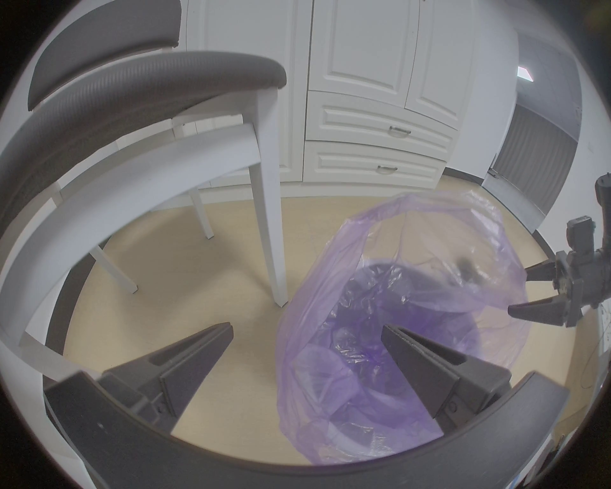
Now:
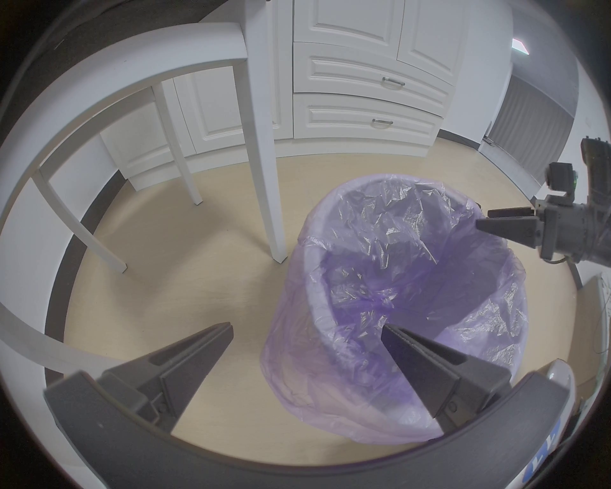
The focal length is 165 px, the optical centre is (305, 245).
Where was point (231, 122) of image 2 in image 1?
[246, 164]
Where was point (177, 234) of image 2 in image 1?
[188, 266]
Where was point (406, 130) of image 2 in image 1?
[410, 174]
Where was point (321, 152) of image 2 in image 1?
[328, 194]
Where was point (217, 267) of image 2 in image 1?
[224, 304]
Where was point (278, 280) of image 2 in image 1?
[278, 323]
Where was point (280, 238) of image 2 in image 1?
[283, 289]
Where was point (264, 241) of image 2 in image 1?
[268, 284]
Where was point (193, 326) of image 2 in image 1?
hidden
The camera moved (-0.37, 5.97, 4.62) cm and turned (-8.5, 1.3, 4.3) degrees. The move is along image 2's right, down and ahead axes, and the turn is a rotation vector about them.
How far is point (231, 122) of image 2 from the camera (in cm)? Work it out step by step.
Same point in image 1: (246, 164)
Lens distortion: too large to triangulate
Depth by eye ≈ 49.0 cm
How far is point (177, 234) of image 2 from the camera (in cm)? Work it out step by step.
Same point in image 1: (188, 266)
Lens distortion: too large to triangulate
Depth by eye ≈ 41.5 cm
